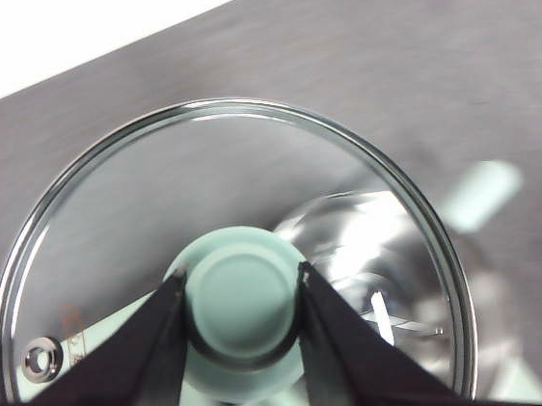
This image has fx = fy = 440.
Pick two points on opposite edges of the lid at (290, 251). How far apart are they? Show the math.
Actual span ≈ 15.6 cm
Opposite edges: (11, 251), (453, 251)
Span in the image = 453 − 11 = 442 px
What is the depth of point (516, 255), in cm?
43.5
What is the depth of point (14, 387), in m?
0.145
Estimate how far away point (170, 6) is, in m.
0.544
